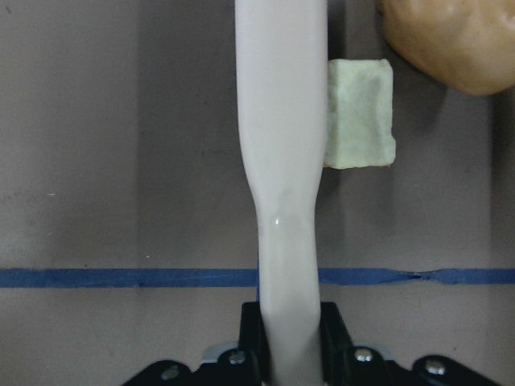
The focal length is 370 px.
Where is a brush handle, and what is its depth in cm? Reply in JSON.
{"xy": [282, 34], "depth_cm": 14.7}
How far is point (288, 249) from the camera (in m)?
0.14
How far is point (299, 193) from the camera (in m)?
0.15
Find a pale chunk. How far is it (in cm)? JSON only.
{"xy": [360, 140], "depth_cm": 18.2}
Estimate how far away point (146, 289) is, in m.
0.20
